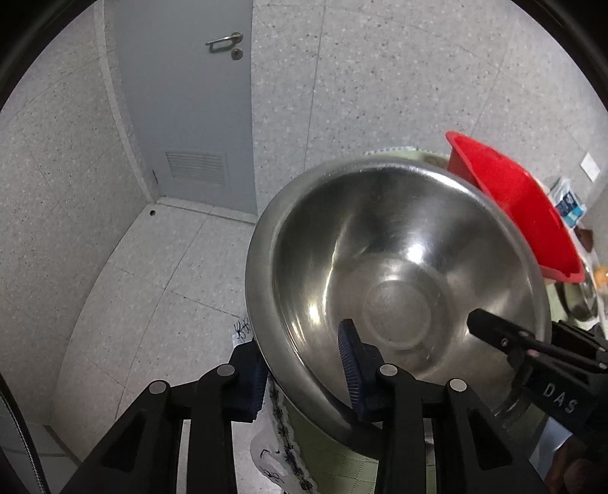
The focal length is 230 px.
**Question:** Straight-line distance, point (300, 219) to point (443, 147)? Give it in mm.
**Answer:** 770 millimetres.

**Question:** Straight-line distance, point (258, 347) to point (283, 361)? Give it in mm.
**Answer:** 12 millimetres.

**Question:** Straight-line distance, point (420, 306) to point (217, 252)? Give it in mm.
**Answer:** 1257 millimetres.

**Question:** I want to know how far point (217, 252) is from the camera. Give it in mm.
**Answer:** 1310 millimetres.

**Question:** In this picture, how far from the camera is point (258, 347)? Give it in mm.
**Answer:** 98 millimetres.

**Question:** the depth at point (300, 219)? Give it in mm.
**Answer:** 155 millimetres.

**Question:** the depth at point (283, 361)? Give it in mm.
**Answer:** 93 millimetres.

